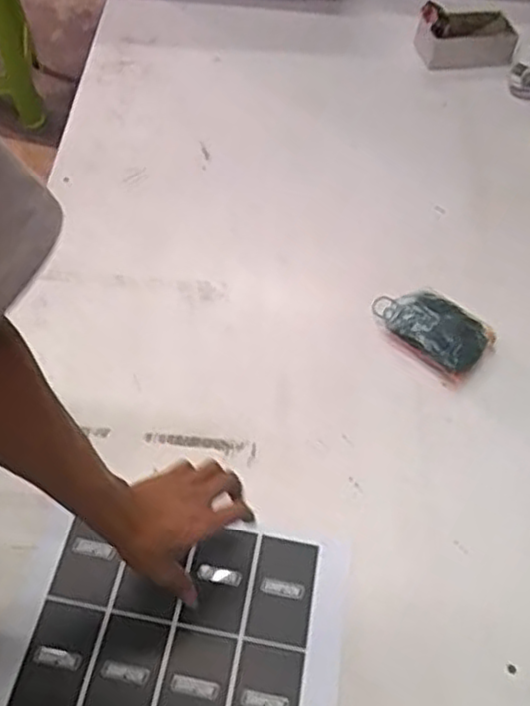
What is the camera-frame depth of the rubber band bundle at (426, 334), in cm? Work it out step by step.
Opposite edges: (380, 296), (477, 366)
Real span parallel to the image plane ≈ 15.7 cm
Apparent span = √((477 − 380)² + (366 − 296)²) = 120 px
Focal length ≈ 720 px
Depth = focal length × real span / apparent span = 720 × 15.7 / 120 = 94.2 cm
